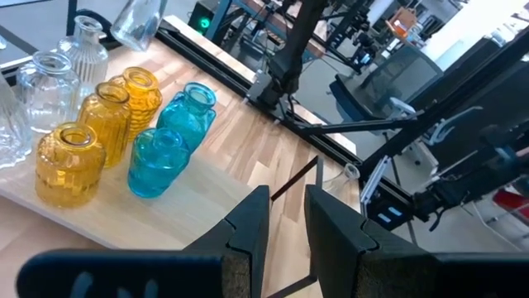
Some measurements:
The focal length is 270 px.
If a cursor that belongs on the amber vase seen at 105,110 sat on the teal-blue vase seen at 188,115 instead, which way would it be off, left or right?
right
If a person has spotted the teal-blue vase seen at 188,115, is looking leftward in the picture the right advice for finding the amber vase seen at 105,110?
yes
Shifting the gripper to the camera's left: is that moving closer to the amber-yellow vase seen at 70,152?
yes
